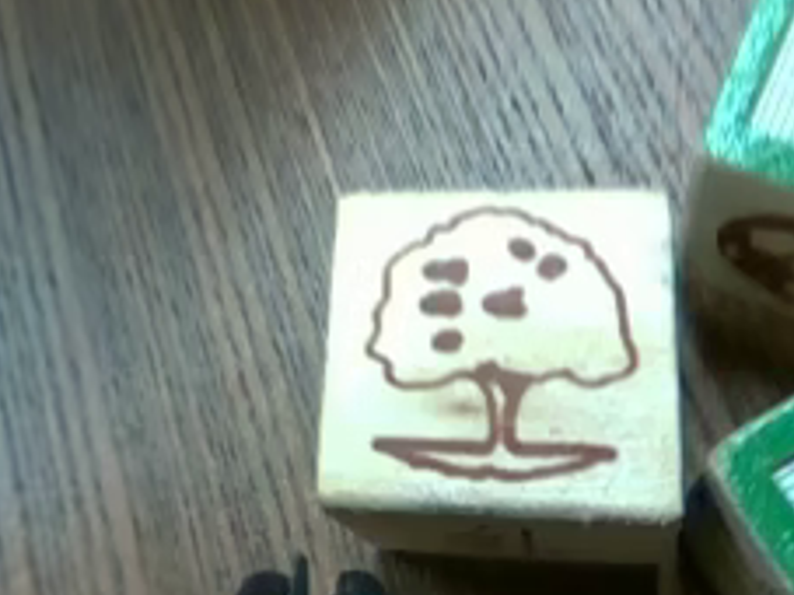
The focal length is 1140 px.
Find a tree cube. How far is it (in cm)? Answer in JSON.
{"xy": [501, 421], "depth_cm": 9.5}
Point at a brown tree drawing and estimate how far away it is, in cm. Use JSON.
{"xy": [501, 316], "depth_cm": 9.8}
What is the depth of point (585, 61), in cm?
14.0
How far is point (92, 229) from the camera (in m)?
0.146
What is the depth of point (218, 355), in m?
0.135
